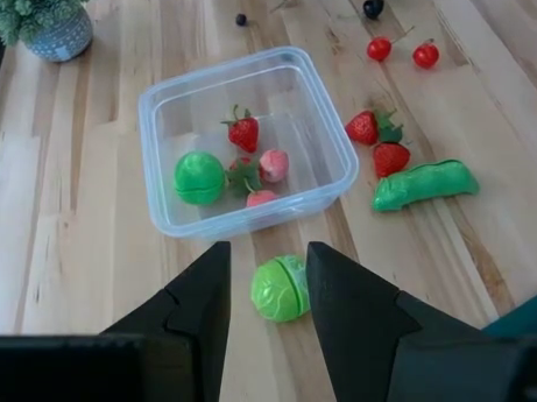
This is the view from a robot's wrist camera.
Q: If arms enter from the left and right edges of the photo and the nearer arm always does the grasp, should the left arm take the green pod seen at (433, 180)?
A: no
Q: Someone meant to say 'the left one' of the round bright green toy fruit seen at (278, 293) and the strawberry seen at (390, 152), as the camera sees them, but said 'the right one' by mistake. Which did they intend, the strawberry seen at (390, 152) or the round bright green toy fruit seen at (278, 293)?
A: the round bright green toy fruit
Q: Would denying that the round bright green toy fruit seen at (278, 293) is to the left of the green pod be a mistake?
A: yes
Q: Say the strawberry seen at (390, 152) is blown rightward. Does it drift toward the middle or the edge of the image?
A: the edge
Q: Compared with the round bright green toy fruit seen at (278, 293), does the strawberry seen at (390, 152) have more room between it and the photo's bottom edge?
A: yes
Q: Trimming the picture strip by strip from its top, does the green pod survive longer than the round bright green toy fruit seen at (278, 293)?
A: no
